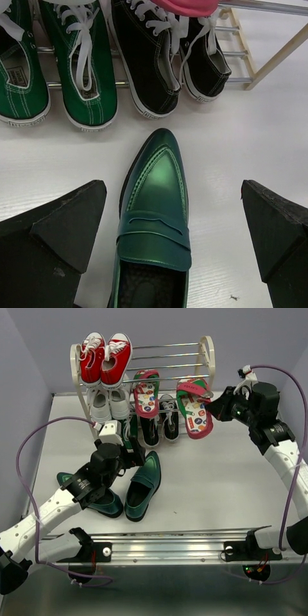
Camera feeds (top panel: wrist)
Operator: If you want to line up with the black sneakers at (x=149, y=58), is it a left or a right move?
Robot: Left.
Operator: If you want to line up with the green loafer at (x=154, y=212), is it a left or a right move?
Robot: Left.
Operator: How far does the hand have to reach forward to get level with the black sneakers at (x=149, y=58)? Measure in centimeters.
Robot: 23.7 cm.
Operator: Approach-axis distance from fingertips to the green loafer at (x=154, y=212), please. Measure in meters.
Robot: 0.055 m.
